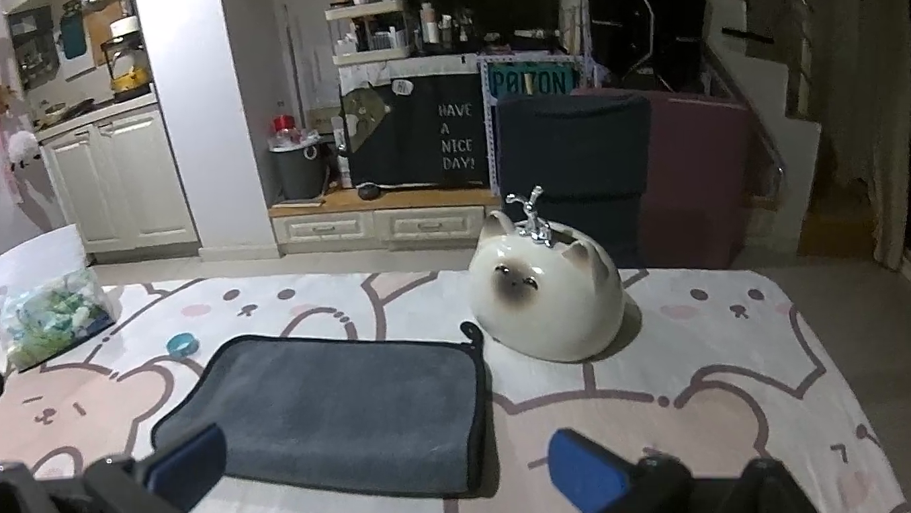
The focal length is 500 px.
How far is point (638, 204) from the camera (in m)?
1.155
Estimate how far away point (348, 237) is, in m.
2.305
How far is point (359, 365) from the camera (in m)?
0.510
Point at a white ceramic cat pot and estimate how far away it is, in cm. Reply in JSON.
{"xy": [547, 291], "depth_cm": 45.1}
